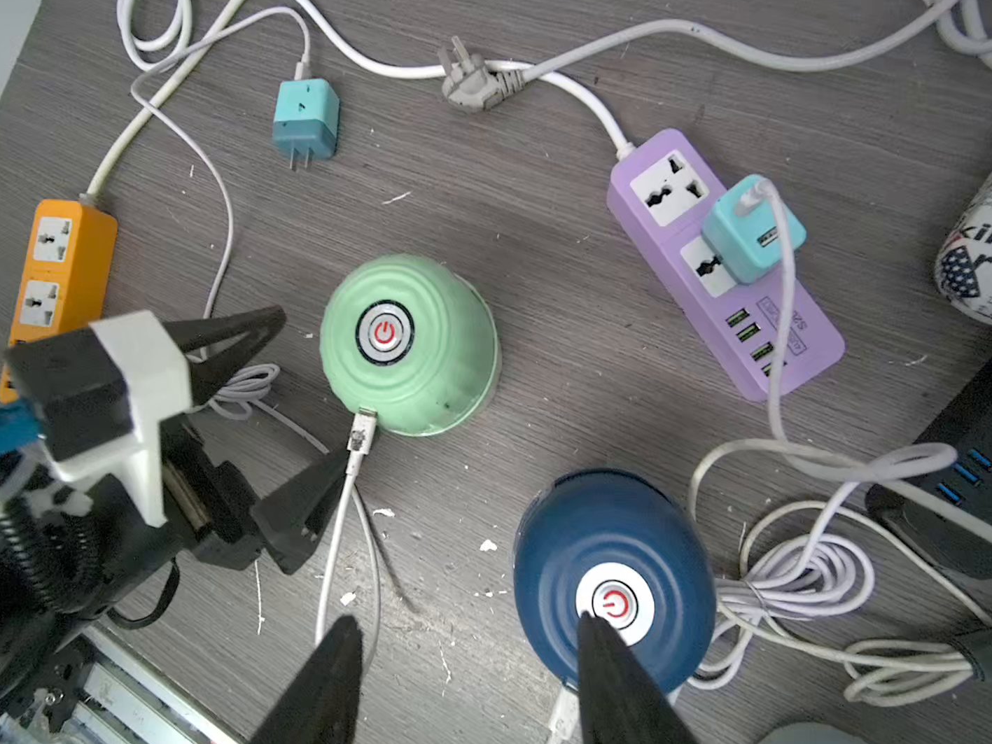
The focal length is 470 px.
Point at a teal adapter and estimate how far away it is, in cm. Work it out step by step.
Pixel: (738, 233)
Edges: (723, 194), (774, 266)
Size in pixels = √((774 - 723)² + (266 - 194)²) = 88 px
Actual size ≈ 4.0 cm
Depth = focal length · actual size / size in pixels = 470 · 4.0 / 88 = 21.4 cm
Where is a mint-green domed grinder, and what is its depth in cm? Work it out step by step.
Pixel: (411, 358)
Edges: (375, 412), (451, 272)
Size in pixels = √((451 - 375)² + (412 - 272)²) = 159 px
Actual size ≈ 7.1 cm
Depth = focal length · actual size / size in pixels = 470 · 7.1 / 159 = 21.0 cm
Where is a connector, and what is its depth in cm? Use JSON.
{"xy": [477, 87], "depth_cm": 32.2}
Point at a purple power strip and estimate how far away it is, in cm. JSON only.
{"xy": [664, 192], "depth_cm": 28.4}
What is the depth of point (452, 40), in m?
0.32
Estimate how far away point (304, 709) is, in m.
0.07
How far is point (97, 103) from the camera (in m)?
0.43
